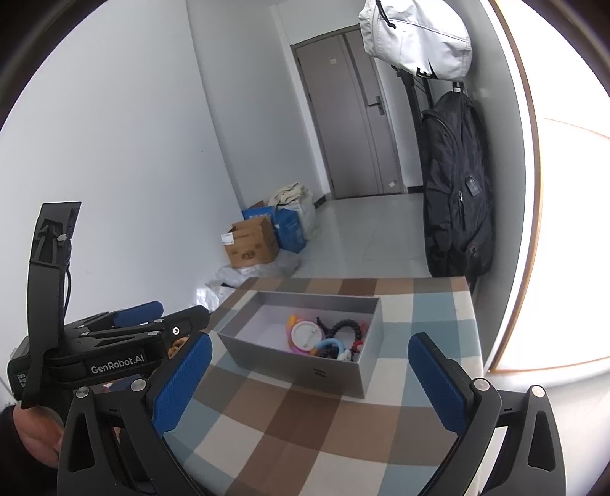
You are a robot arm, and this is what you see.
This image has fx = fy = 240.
Prompt: Taking depth into account, what's the distance between point (261, 366) and point (472, 255)? Measure in centimeters.
Response: About 43.8 cm

Prompt: How far away from the viewer does point (133, 231) sit? Measure in centimeters.
Response: About 84.4 cm

Prompt: So how far away from us is point (259, 269) in this picture? Measure in centimeters.
Response: About 125.2 cm

Prompt: Say the depth of point (261, 366). Measure in centimeters.
Response: About 26.1 cm

Prompt: Tell me the distance between the camera and point (361, 116). Measure in centimeters.
Response: About 206.0 cm

